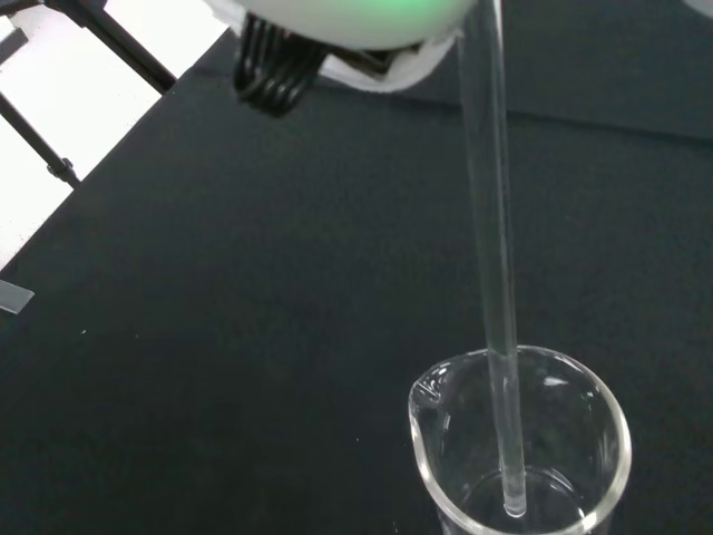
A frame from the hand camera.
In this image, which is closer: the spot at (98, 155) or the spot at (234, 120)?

spot at (234, 120)

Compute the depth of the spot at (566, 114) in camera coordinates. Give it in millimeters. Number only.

458

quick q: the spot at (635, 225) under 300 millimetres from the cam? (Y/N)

N.

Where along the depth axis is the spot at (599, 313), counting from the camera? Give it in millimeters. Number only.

358

